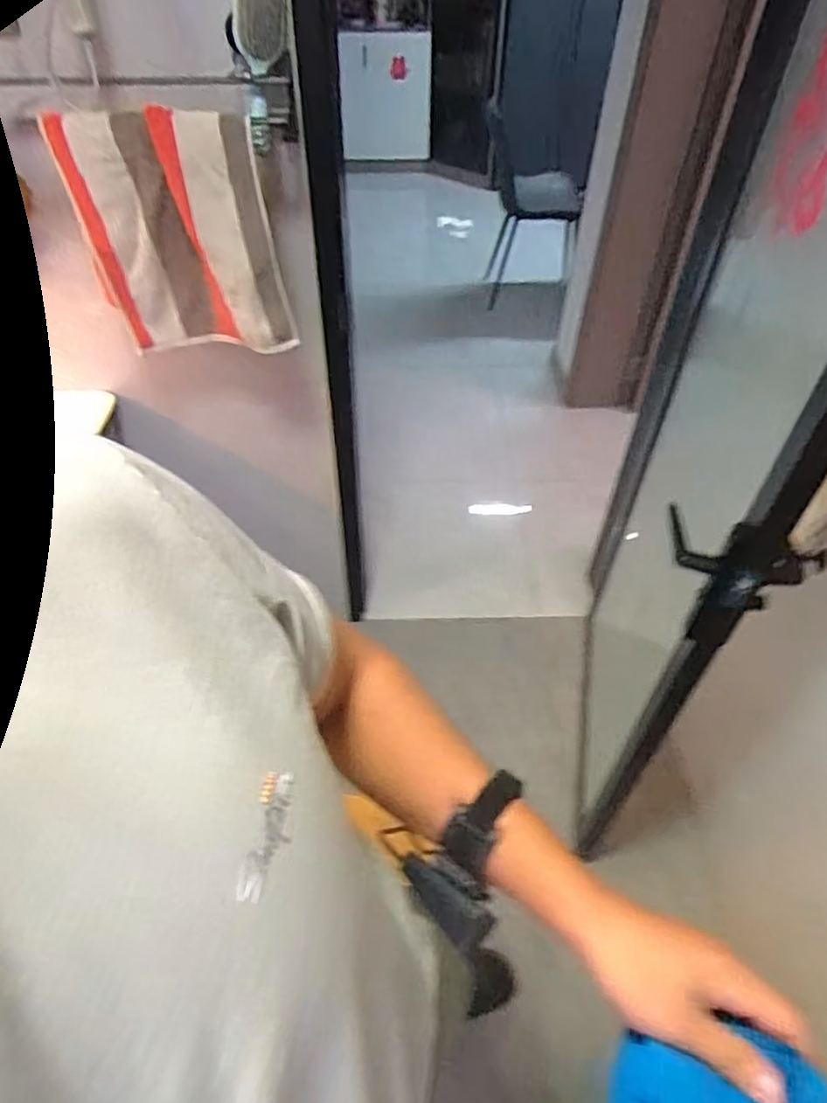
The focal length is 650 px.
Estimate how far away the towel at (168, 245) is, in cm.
101.9
